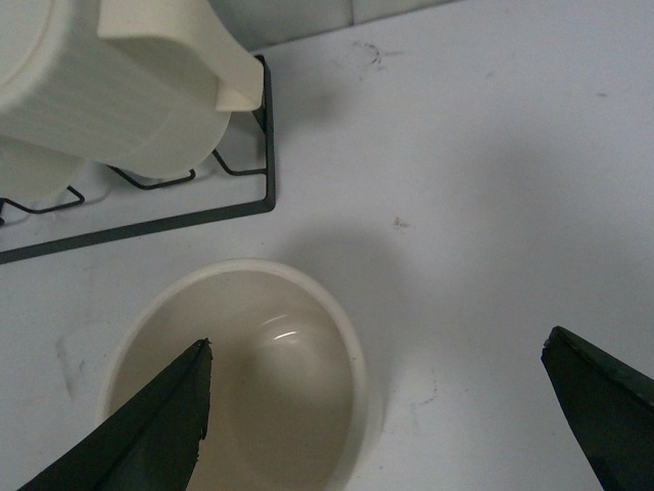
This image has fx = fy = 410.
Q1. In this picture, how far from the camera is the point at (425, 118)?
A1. ~265 mm.

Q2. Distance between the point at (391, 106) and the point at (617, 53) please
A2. ~143 mm.

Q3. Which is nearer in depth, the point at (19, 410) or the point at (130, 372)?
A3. The point at (130, 372).

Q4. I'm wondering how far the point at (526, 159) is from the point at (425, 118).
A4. ~68 mm.

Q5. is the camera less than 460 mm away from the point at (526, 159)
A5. Yep.

